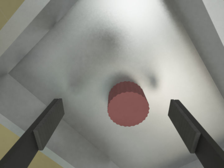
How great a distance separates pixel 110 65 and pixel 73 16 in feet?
0.153

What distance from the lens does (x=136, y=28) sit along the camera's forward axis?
10.3cm

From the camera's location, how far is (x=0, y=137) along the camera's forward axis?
15.5 cm

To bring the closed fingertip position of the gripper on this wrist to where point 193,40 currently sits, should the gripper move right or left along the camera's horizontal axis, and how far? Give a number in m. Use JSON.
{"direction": "right", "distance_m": 0.059}

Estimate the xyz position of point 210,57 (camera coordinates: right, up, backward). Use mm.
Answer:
(71, 19, -97)

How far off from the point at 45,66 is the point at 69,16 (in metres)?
0.047

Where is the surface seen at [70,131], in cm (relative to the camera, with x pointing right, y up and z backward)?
(-4.3, -4.9, -13.9)

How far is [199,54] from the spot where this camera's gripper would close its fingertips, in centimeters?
8.1

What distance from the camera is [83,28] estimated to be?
0.339 feet

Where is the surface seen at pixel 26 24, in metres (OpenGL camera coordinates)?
(-0.045, 0.031, -0.071)

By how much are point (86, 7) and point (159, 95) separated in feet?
0.317

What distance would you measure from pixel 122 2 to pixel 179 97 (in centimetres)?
9.6

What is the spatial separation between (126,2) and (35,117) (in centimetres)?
11.7

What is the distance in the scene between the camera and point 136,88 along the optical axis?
0.369 feet

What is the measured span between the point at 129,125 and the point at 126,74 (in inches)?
1.72

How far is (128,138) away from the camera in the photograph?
0.490ft

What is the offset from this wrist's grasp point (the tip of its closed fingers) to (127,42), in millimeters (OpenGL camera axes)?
(10, 51, 0)

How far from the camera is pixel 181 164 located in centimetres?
16.5

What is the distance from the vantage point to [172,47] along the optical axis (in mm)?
108

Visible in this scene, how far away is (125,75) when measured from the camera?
119mm

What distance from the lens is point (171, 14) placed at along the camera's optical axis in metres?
0.099
